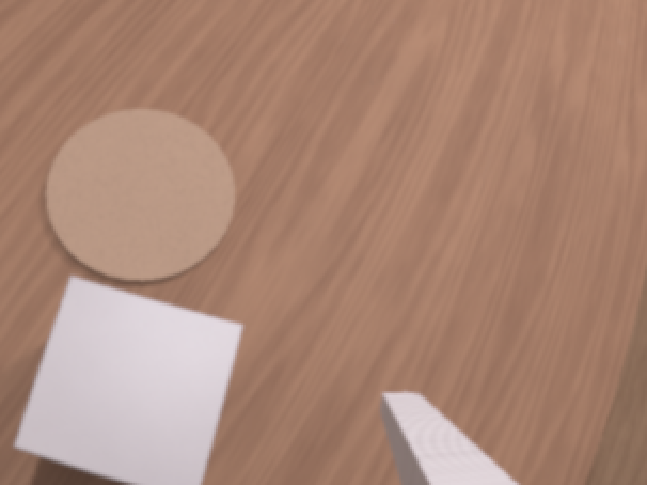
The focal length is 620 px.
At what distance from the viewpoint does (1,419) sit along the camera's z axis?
22.1 centimetres

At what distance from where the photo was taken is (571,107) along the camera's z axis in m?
0.366

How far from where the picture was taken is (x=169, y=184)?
0.273 meters

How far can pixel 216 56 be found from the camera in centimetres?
31.0

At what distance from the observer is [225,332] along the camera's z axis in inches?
7.88

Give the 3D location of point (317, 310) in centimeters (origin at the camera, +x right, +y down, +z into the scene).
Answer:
(-0.3, 3.0, 27.5)

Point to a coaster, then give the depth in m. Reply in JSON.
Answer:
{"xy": [139, 195], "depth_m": 0.268}

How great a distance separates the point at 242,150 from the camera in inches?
11.57

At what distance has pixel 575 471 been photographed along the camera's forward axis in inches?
11.10

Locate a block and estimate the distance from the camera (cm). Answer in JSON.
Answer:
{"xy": [131, 389], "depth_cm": 18.5}

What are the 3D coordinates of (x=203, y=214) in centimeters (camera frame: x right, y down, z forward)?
(-5.3, -1.2, 27.3)

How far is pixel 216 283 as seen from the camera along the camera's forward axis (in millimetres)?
267
